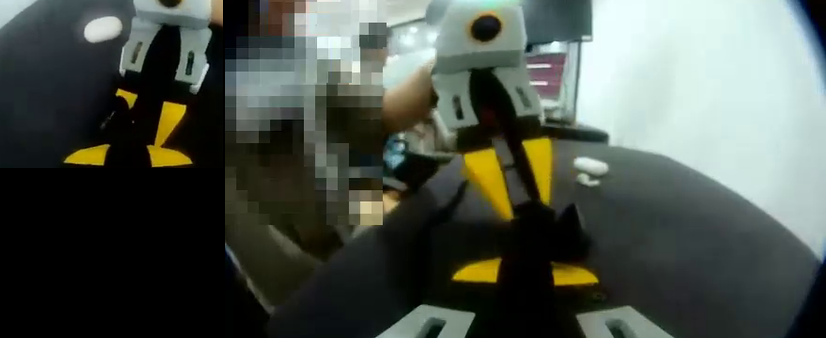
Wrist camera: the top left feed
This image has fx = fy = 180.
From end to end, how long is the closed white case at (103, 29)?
0.064 meters
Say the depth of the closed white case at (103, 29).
0.281 meters
